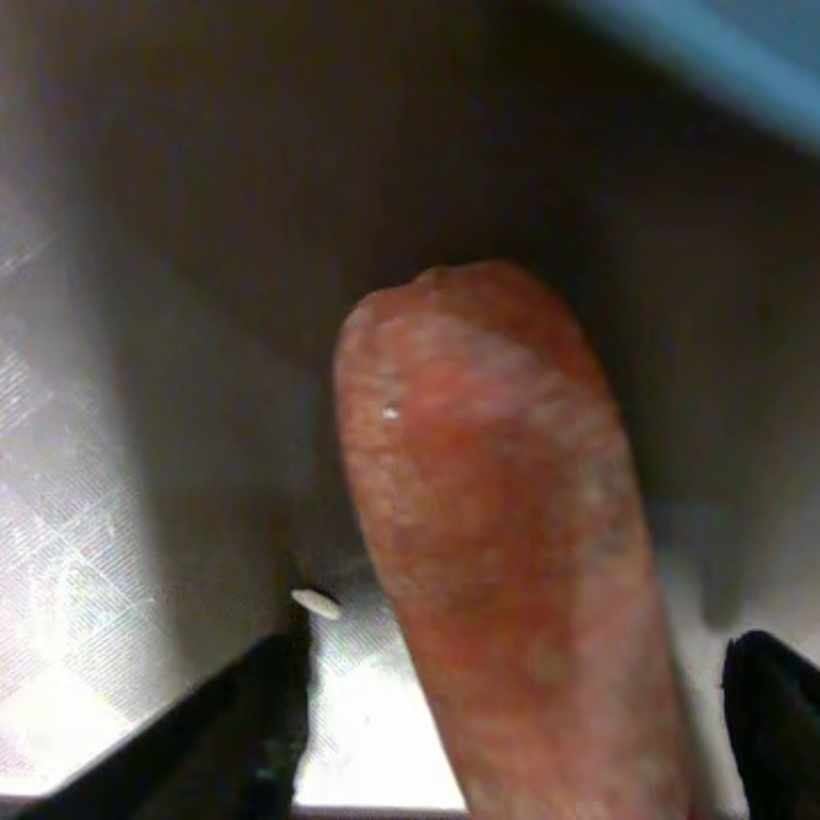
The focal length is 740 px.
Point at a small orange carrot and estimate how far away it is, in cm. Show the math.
Pixel: (502, 525)
Opposite edges: (382, 583), (644, 526)
Size in pixels = sqrt((644 - 382)**2 + (583 - 526)**2) = 268 px
True size ~ 2.6 cm
Depth = focal length * true size / size in pixels = 740 * 2.6 / 268 = 7.2 cm
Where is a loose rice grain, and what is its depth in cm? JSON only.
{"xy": [317, 604], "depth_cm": 9.4}
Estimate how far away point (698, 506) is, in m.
0.098
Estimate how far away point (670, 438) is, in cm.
9.5
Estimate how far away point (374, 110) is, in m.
0.080
